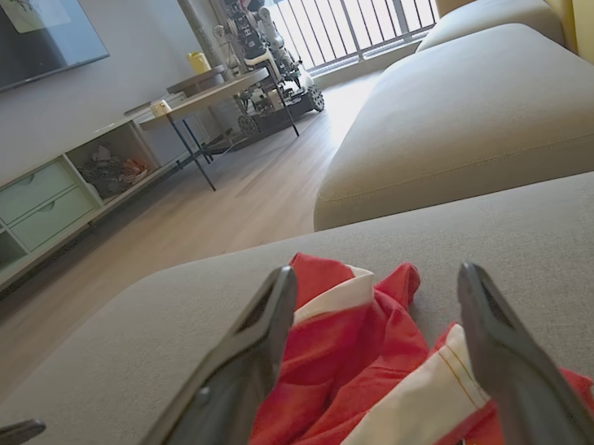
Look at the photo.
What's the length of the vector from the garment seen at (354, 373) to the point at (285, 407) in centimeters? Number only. 4.2
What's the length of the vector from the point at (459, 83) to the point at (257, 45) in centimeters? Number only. 214.5
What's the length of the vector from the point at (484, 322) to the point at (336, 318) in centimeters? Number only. 16.9
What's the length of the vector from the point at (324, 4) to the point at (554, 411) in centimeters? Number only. 389.7
